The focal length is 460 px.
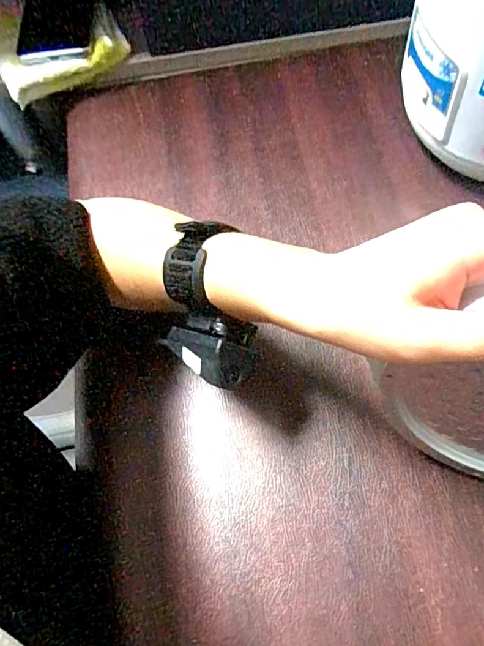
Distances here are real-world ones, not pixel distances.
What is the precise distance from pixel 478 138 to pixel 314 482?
31.3 centimetres

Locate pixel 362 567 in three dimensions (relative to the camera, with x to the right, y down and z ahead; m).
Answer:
(0.089, 0.179, 0.295)

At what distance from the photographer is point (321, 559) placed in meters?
0.303

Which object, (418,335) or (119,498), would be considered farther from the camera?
(119,498)

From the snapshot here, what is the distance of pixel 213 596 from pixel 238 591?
0.71 inches

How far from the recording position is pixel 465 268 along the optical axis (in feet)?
0.588

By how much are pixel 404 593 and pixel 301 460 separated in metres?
0.118

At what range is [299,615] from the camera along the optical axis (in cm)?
28.7

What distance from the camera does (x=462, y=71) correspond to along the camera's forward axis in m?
0.366

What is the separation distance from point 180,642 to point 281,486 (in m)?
0.124

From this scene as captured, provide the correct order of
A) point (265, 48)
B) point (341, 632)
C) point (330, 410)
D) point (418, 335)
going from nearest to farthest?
point (418, 335) → point (341, 632) → point (330, 410) → point (265, 48)

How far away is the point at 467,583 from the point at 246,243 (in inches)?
10.66

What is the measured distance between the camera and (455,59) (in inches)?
14.45

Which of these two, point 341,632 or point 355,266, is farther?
point 341,632

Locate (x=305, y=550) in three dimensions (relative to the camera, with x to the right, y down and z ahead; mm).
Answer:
(50, 170, 308)

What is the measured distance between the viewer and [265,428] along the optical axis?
35.7 cm

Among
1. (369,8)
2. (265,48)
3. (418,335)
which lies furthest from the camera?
(369,8)

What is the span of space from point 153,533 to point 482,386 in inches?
9.74

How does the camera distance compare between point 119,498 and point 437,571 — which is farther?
point 119,498

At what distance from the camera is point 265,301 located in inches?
9.71

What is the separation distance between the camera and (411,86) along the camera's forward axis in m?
0.433

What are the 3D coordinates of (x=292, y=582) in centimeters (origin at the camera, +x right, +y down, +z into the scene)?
(3.9, 18.9, 29.9)

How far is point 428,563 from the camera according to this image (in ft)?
0.944
